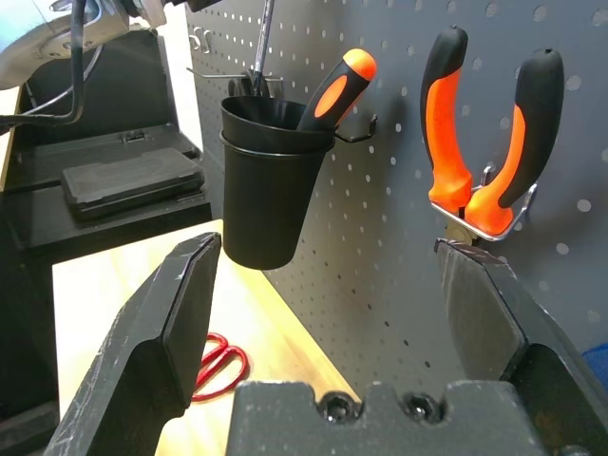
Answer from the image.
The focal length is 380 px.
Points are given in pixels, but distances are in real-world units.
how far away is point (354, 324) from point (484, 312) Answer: Approximately 30.1 centimetres.
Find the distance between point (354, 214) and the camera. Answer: Approximately 33.6 centimetres.
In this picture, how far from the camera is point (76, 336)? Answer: Approximately 48.5 centimetres.
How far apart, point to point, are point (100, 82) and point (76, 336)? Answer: Approximately 114.9 centimetres.
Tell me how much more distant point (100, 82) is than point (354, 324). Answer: Approximately 94.8 centimetres.
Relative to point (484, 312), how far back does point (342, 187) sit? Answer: Approximately 24.6 centimetres.
